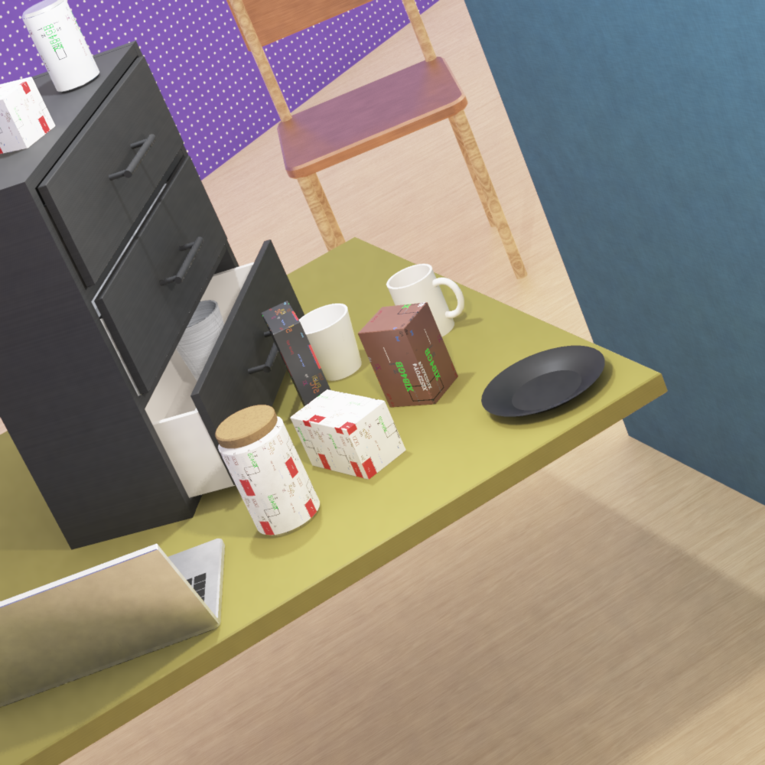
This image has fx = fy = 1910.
As the crow flies, the plate at pixel (543, 381) to the box at pixel (296, 352) is 0.34 m.
As the crow flies, the spot at (717, 50) to the jar at pixel (267, 470) is 0.85 m.
As the crow flies, the spot at (270, 458) to the spot at (176, 391) is 0.57 m.
